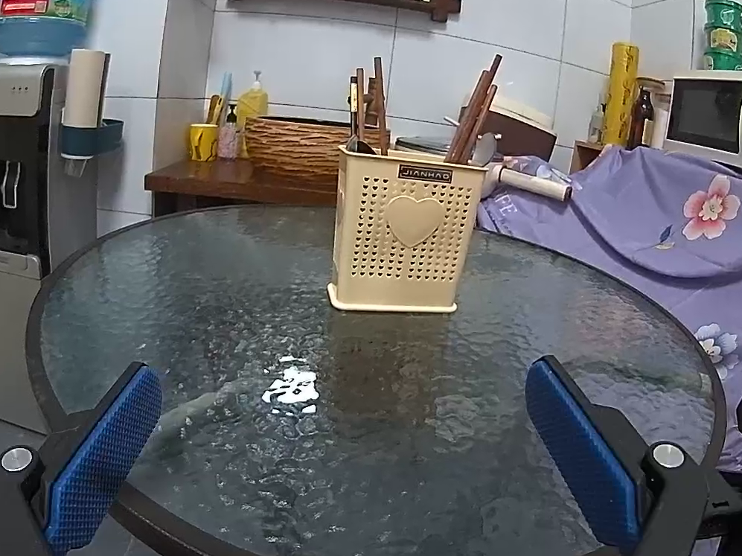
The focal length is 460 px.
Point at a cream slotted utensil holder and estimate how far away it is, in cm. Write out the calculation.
Pixel: (405, 209)
Edge pixels: (335, 227), (470, 239)
Size in pixels = √((470 − 335)² + (239 − 227)²) = 136 px
True size ≈ 13.8 cm
Distance = focal length × true size ÷ size in pixels = 460 × 13.8 ÷ 136 = 46.7 cm
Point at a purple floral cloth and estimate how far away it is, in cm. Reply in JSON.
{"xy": [707, 222], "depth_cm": 76.9}
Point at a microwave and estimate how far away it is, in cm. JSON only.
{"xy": [727, 114], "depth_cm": 81.8}
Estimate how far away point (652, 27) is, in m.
1.216
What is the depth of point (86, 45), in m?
0.983
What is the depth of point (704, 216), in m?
0.784
